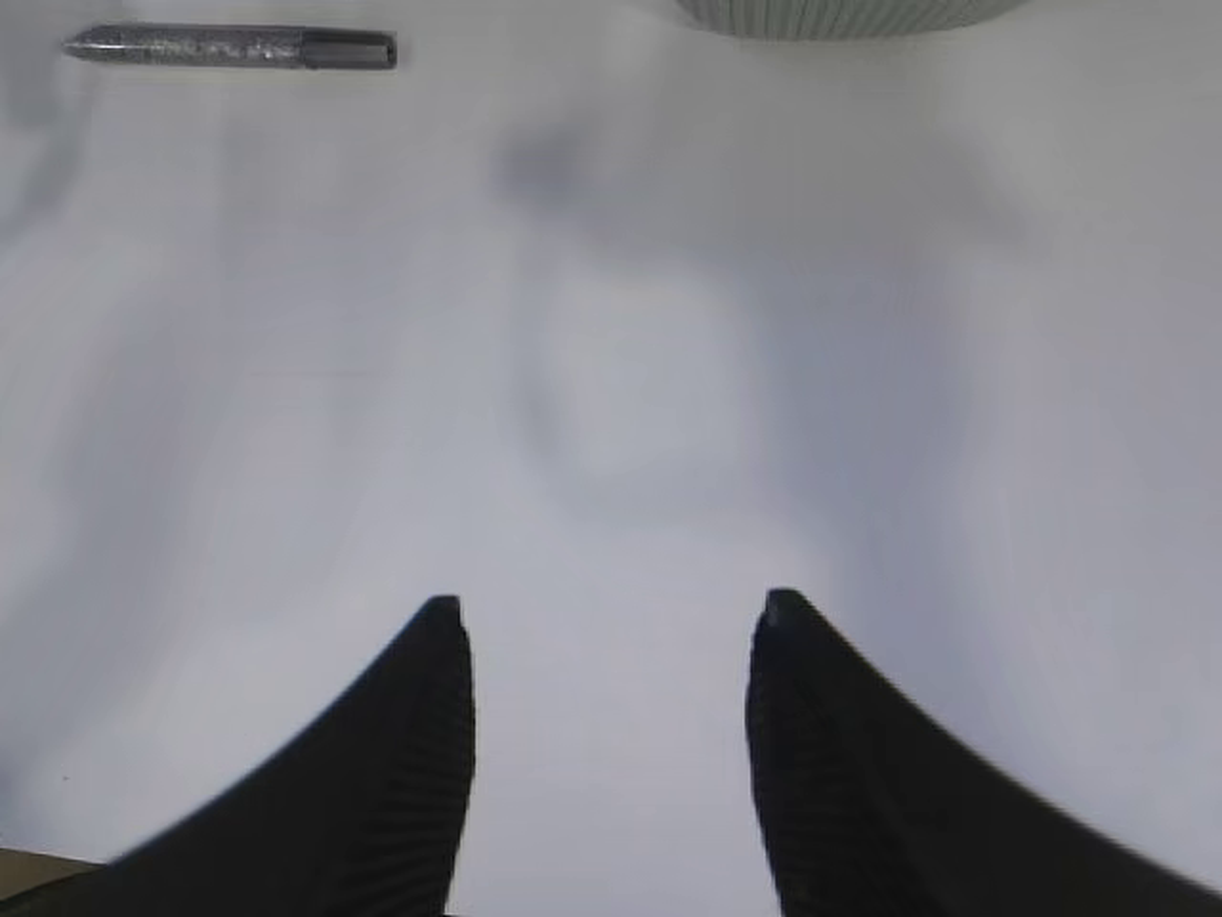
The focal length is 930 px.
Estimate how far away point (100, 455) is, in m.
0.378
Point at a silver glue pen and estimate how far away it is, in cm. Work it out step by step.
Pixel: (117, 42)
Opposite edges: (63, 43), (396, 49)
Span in pixels = √((396 - 63)² + (49 - 43)²) = 333 px
Actual span ≈ 13.3 cm
Depth = focal length × actual span / span in pixels = 930 × 13.3 / 333 = 37.1 cm
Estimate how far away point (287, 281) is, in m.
0.367
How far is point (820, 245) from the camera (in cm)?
34.5
